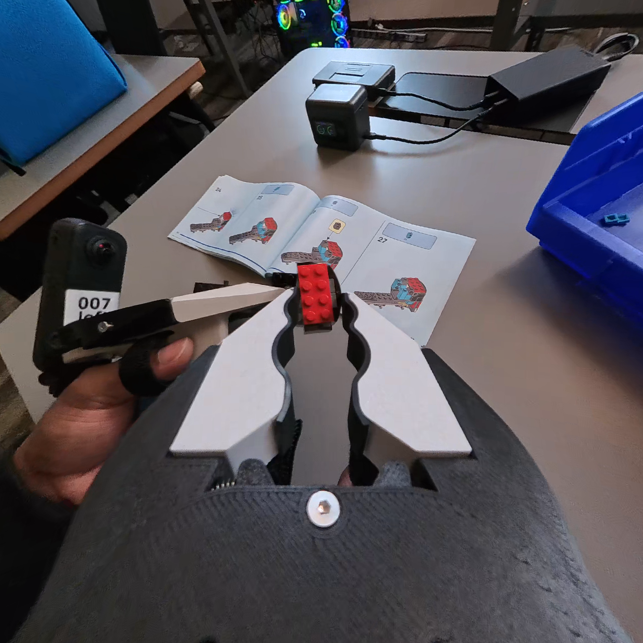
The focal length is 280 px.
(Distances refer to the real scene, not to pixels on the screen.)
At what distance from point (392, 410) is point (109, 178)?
3.802 feet

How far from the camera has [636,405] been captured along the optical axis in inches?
7.41

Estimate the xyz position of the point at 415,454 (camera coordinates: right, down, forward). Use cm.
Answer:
(2.2, 3.1, 6.4)

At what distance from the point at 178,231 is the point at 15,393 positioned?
6.119ft

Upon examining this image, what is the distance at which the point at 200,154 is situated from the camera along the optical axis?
1.595 feet

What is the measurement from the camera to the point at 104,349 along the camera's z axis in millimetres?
172

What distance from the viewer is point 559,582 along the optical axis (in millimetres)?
46

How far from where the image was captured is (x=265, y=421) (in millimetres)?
70

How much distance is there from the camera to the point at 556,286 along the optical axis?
236 mm

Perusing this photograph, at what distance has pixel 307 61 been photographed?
0.54 meters

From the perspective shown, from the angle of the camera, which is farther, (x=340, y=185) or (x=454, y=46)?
(x=454, y=46)

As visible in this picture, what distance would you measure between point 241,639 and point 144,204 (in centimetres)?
56.1

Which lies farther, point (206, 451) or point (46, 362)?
point (46, 362)

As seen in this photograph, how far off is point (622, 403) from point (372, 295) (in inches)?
7.77

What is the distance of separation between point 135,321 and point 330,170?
12.84 inches

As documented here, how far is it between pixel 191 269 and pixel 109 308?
151 millimetres

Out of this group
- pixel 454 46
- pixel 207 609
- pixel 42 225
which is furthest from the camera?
pixel 454 46

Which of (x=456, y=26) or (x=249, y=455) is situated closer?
(x=249, y=455)

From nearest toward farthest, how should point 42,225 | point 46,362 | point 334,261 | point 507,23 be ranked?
1. point 46,362
2. point 334,261
3. point 42,225
4. point 507,23

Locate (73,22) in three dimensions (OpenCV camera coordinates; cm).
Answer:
(-64.5, -77.8, 72.0)

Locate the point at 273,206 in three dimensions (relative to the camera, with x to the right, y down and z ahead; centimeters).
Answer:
(-6.0, -14.4, 34.5)

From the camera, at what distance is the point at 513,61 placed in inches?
15.07

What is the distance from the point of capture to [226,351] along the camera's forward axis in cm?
9.2
